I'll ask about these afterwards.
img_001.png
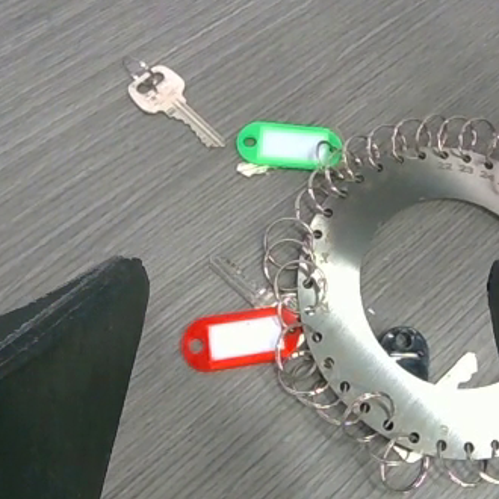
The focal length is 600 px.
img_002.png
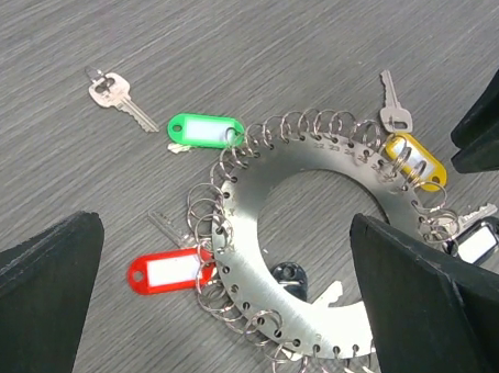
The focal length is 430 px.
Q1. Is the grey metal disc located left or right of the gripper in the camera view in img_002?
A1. right

